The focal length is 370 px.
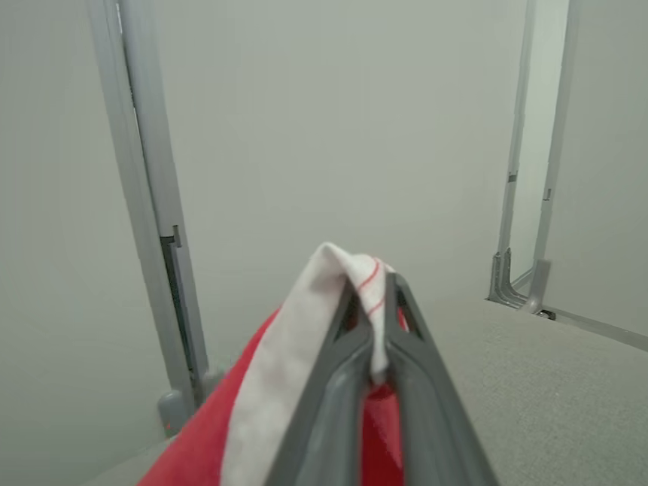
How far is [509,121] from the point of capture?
3.482 feet

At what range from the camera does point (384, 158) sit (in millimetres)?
803

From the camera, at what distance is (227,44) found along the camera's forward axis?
571 mm

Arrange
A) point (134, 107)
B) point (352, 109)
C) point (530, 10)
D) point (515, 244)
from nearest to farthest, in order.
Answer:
point (134, 107) → point (352, 109) → point (530, 10) → point (515, 244)

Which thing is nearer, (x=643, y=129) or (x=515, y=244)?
(x=643, y=129)

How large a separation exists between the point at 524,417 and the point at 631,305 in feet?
2.679

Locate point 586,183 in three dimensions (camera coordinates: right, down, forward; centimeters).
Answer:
(70.5, -16.3, 89.8)

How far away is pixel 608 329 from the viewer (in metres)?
0.904

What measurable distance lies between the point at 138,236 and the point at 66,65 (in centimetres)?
21.7

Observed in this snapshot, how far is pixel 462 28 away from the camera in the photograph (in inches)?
33.22

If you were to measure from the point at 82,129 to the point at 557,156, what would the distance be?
1049mm

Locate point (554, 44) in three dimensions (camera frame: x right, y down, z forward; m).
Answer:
(0.625, -0.548, 0.929)

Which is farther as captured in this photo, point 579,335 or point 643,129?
point 643,129

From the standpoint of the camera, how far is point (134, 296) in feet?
1.864

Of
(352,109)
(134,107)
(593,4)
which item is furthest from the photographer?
(593,4)

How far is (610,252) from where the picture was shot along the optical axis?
874 millimetres

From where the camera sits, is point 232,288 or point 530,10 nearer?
point 232,288

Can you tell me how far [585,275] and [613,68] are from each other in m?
0.540

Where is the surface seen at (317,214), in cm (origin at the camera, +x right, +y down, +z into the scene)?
(-0.8, -5.5, 73.4)

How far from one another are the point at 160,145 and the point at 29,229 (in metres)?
0.183

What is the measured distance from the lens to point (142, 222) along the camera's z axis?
559mm

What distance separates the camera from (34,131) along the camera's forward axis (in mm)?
467

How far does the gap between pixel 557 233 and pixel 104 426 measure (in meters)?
1.117
